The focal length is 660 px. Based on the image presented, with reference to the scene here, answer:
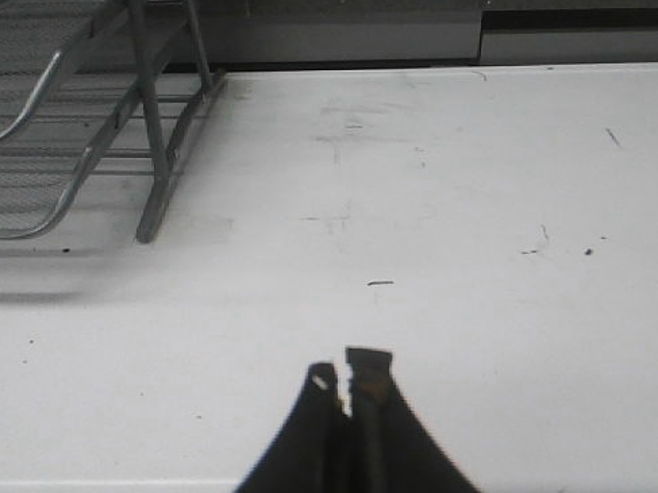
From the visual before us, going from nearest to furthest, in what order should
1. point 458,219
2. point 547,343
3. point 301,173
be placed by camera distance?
1. point 547,343
2. point 458,219
3. point 301,173

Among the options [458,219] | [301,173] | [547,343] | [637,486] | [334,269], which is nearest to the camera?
[637,486]

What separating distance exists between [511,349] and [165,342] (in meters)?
0.179

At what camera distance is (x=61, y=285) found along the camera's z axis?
396 mm

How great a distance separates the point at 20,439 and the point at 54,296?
4.04 inches

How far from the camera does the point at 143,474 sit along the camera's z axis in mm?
288

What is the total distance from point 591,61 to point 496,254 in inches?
13.56

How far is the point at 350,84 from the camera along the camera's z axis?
0.634 metres

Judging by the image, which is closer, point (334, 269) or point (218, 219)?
point (334, 269)

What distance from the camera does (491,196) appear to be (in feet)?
1.509

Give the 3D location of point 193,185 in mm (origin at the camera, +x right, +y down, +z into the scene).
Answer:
(-99, -45, 487)

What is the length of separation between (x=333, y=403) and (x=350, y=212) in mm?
357

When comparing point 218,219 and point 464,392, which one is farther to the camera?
point 218,219

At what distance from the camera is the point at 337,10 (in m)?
0.621

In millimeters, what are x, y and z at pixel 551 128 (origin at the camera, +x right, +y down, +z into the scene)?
(183, -96, 543)

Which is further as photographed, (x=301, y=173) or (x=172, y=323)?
(x=301, y=173)

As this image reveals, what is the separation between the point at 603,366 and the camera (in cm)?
32.7

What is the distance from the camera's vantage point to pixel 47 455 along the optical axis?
11.72 inches

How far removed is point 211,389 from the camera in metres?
0.325

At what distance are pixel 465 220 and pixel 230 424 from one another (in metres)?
0.212

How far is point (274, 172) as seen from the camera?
19.70 inches

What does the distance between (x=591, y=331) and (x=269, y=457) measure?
11.87 inches

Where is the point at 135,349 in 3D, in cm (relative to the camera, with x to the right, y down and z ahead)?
(-10.0, 5.3, 35.0)
